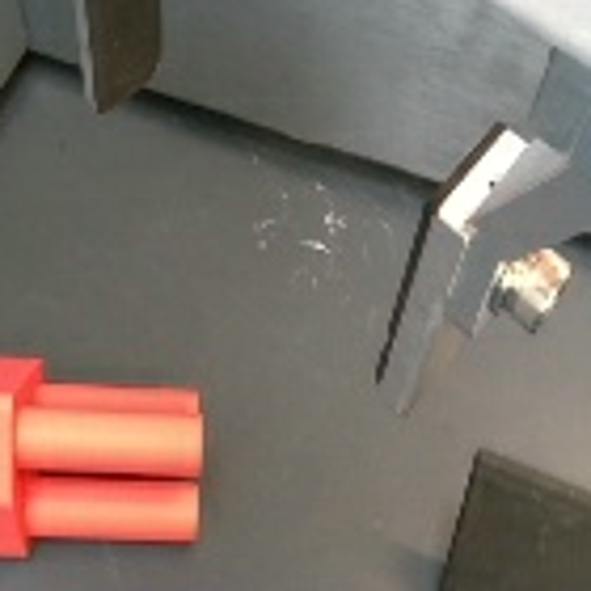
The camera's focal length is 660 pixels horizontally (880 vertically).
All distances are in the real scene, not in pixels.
est. distance point <584, 170> to point <204, 268>: 8 in.
point <204, 268> depth (from camera): 12 in.
point <360, 23> observed depth: 13 in.
estimated 3D distance, point <360, 23> to point <263, 542>: 7 in.
point <61, 124> range from camera: 13 in.
estimated depth of point <263, 542>: 9 in.
point <584, 170> z distance from camera: 4 in.
more distant: point <48, 373> or point <432, 61>: Point <432, 61>.
